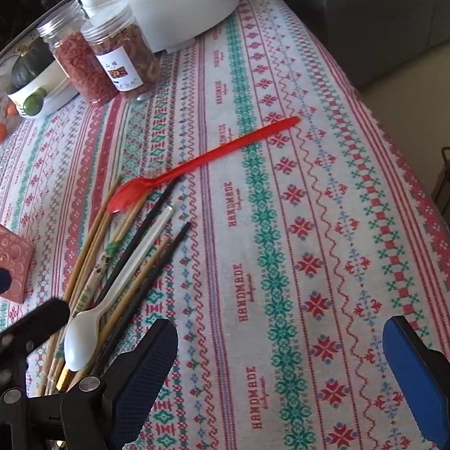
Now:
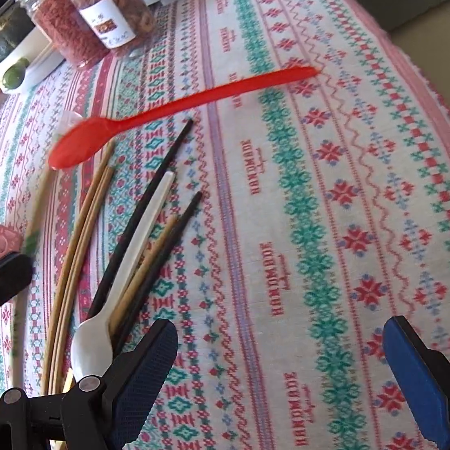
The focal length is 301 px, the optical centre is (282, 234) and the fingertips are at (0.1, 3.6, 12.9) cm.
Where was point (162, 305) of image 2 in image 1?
[153, 310]
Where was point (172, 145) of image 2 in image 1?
[169, 183]
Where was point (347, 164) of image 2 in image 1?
[307, 204]
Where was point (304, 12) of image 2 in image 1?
[287, 69]
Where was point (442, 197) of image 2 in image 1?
[382, 231]
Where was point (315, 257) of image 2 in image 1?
[275, 277]
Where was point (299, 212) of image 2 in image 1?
[265, 241]
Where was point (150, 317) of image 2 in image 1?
[142, 320]
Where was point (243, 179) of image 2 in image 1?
[224, 214]
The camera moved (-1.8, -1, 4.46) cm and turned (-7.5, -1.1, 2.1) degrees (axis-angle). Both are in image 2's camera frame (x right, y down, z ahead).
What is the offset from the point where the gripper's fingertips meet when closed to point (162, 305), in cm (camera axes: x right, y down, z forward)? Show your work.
Same point in image 1: (153, 310)
Lens distortion: too large to triangulate
Depth ≈ 16.7 cm
Right of the camera ≈ -7.2 cm
Down from the camera ≈ 4.3 cm
From the fingertips = (right, down, depth) - fingertips = (-7.2, 4.3, 16.7) - (0.1, 3.6, 12.9) = (-7.3, 0.7, 3.8) cm
Is that point where the fingertips would close? no
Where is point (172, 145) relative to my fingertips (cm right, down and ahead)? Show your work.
Same point in image 1: (169, 183)
Lens distortion: too large to triangulate
Depth ≈ 19.7 cm
Right of the camera ≈ -7.7 cm
Down from the camera ≈ -6.3 cm
From the fingertips = (right, down, depth) - fingertips = (-7.7, -6.3, 19.7) - (0.1, 3.6, 12.9) = (-7.8, -9.9, 6.8) cm
Is that point where the fingertips would close? no
